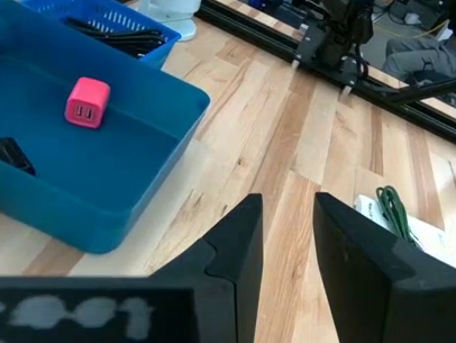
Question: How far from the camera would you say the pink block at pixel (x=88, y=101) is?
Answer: 352 mm

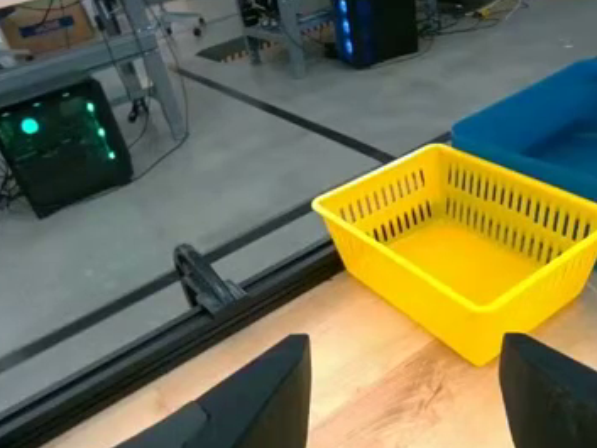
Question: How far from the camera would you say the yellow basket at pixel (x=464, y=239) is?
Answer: 390 mm

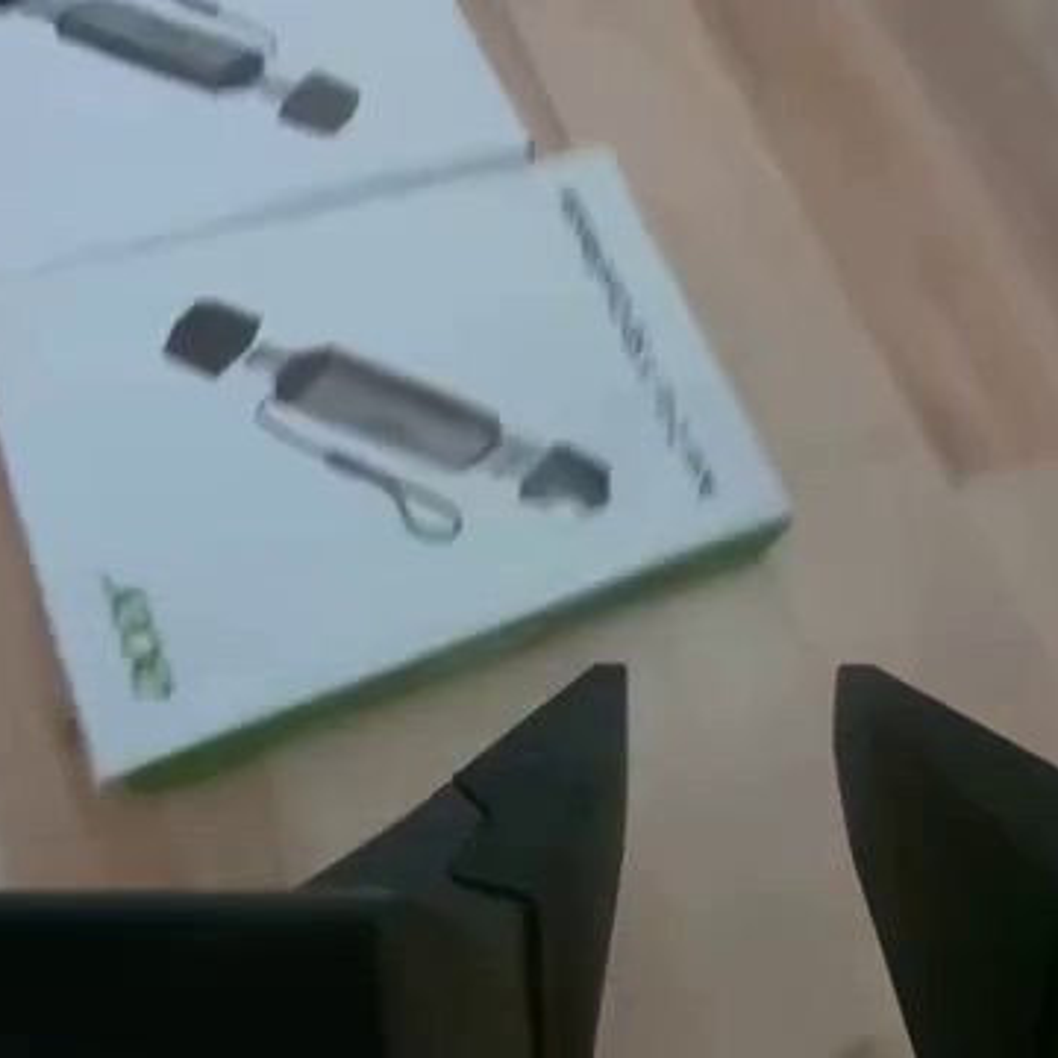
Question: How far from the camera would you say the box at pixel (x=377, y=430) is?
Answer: 161 mm

